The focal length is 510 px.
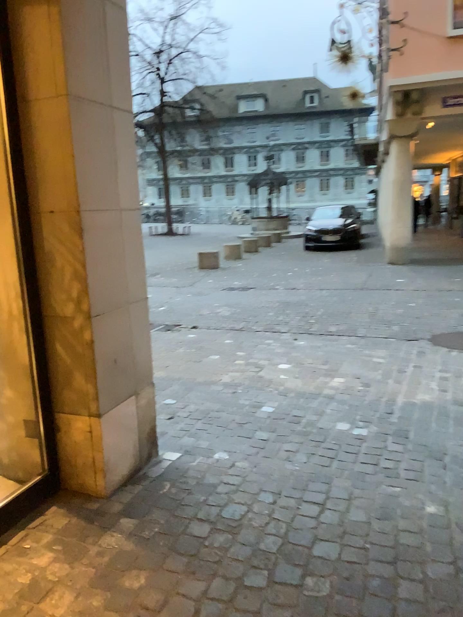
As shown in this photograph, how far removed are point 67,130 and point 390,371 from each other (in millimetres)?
3128

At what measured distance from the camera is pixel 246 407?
3457 millimetres

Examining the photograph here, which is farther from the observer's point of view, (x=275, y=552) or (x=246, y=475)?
(x=246, y=475)

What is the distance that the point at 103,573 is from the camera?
1.83m

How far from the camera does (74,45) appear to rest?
2070 millimetres

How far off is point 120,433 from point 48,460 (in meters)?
0.36

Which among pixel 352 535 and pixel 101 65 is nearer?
pixel 352 535

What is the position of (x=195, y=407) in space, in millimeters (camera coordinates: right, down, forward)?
(-241, 725, 3510)

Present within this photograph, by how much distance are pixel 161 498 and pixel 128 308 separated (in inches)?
34.9

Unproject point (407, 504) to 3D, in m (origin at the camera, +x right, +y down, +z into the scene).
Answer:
(0.77, 0.88, 2.24)

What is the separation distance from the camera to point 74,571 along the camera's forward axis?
185 centimetres

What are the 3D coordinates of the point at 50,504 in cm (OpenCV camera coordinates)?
(-80, 90, 229)

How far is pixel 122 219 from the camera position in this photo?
2.35m

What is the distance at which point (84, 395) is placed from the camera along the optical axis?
7.44 ft

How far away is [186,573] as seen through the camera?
1811mm

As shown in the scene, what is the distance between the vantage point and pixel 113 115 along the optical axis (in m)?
2.25

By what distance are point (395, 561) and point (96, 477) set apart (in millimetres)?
1287

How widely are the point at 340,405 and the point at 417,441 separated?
653mm

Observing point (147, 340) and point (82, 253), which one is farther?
point (147, 340)

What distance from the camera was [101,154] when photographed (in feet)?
7.29

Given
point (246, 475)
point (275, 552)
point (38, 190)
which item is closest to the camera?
point (275, 552)

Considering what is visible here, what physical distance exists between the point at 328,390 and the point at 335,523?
1.69 meters

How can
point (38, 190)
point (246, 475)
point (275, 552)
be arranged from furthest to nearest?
1. point (246, 475)
2. point (38, 190)
3. point (275, 552)
